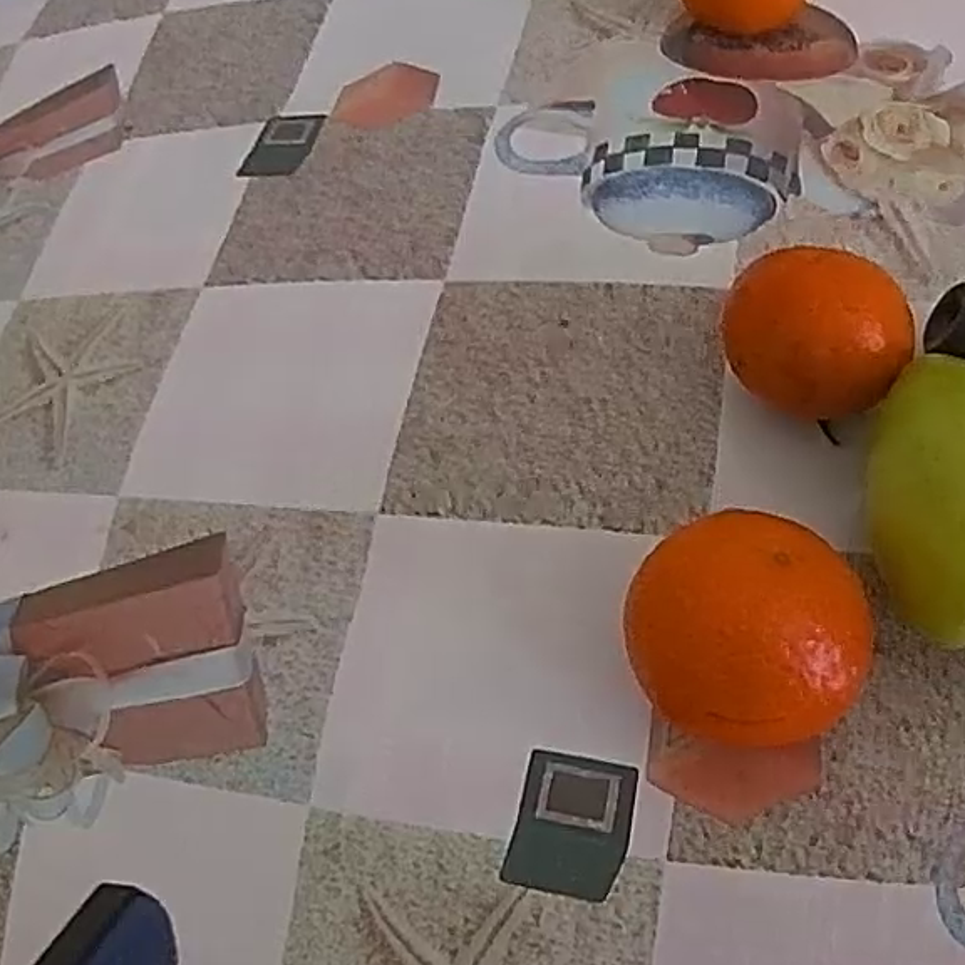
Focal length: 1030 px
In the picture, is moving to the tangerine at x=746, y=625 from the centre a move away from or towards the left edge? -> away from
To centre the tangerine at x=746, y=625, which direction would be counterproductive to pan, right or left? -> left
